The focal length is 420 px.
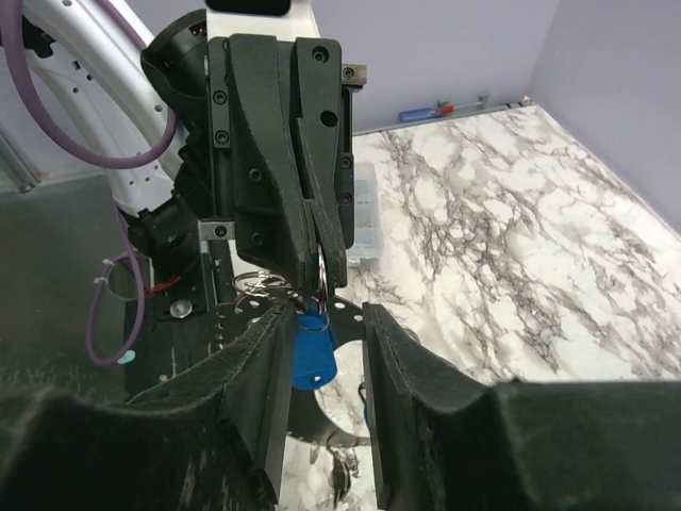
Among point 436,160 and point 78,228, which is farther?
point 436,160

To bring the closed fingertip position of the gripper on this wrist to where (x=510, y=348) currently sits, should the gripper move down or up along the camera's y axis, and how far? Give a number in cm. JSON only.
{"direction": "down", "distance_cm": 10.1}

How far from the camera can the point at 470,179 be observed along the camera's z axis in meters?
0.762

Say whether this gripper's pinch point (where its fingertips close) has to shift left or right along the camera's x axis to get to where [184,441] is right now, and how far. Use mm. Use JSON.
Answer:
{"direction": "left", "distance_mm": 16}

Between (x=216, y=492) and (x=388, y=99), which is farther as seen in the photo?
(x=388, y=99)

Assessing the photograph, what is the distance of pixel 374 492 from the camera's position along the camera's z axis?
45.0cm

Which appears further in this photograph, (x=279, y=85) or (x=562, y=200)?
(x=562, y=200)

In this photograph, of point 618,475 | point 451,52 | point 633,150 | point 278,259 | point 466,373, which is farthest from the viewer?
point 451,52

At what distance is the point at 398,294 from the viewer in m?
0.609

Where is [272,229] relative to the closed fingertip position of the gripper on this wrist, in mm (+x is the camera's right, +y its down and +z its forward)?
(-26, -33, 41)

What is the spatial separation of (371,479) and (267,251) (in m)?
0.371

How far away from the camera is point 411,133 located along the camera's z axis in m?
0.846

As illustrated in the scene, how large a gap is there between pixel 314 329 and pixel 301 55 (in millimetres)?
119

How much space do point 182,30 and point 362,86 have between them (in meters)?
0.118

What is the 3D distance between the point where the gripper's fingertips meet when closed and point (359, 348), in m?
0.420

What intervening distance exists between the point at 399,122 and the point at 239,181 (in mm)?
784

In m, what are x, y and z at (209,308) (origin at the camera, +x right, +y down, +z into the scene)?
(-0.192, 0.071, 0.593)

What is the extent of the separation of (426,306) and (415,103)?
1.661 ft

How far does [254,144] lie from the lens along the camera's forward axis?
168 mm

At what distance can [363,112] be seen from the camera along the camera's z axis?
0.879m

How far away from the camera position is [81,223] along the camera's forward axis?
2.275ft

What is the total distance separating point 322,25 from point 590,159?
0.561m

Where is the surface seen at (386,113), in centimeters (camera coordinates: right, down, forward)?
(9.3, -31.3, 89.8)

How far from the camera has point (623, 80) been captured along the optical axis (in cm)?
72.7

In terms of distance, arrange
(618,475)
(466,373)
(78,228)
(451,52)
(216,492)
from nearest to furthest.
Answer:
(618,475) < (216,492) < (466,373) < (78,228) < (451,52)

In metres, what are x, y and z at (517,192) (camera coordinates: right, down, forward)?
(0.310, -0.119, 0.742)

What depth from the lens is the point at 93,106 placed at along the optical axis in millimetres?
412
